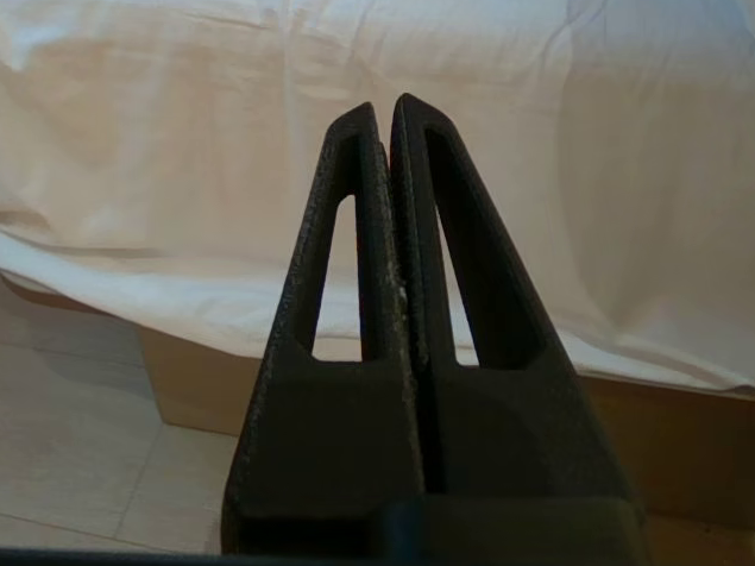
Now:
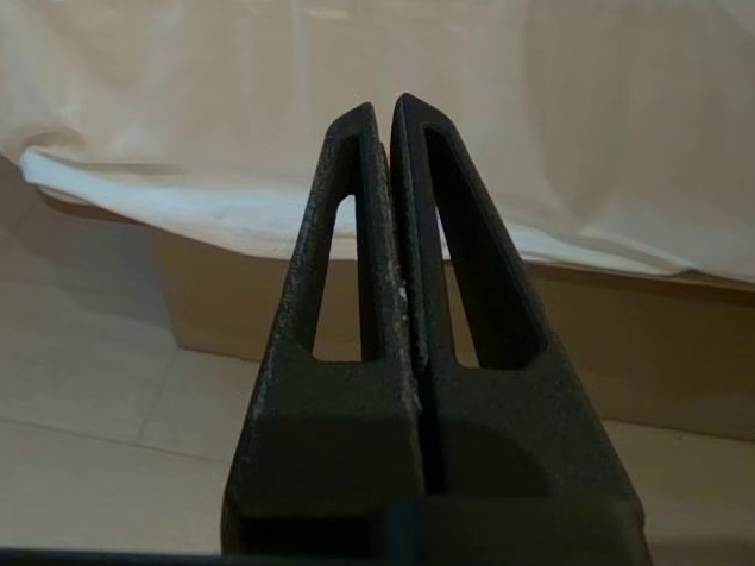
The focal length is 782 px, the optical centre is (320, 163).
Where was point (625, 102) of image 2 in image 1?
[675, 200]
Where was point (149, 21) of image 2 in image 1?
[120, 95]
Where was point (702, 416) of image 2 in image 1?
[740, 513]
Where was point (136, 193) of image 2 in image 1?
[109, 281]
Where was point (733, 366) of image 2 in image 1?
out of view
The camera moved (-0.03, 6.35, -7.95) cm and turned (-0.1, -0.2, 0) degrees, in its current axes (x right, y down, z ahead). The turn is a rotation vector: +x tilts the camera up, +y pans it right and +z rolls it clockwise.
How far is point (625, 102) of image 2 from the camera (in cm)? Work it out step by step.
Same point in image 1: (675, 200)
Lens distortion: small
Corrected for the turn = (675, 200) rotated by (0.1, 0.2, 0) degrees = (678, 199)
Disparity in y = 199 - 102 = 97 px
Pixels from centre = 199 - 163 = 36 px
Depth = (focal length · move down - pixels from centre · move ahead) / disparity = (782 · 6.35 - 36 · (-7.95)) / 97 = (4965.7 - (-286.2)) / 97 = 5251.9 / 97 = 54.1 cm
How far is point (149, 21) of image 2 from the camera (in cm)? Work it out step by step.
Same point in image 1: (120, 95)
Lens distortion: small
Corrected for the turn = (120, 95) rotated by (0.1, 0.2, 0) degrees = (123, 94)
Disparity in y = 94 - 21 = 73 px
Pixels from centre = 94 - 163 = -69 px
Depth = (focal length · move down - pixels from centre · move ahead) / disparity = (782 · 6.35 - (-69) · (-7.95)) / 73 = (4965.7 - 548.55) / 73 = 4417.15 / 73 = 60.5 cm
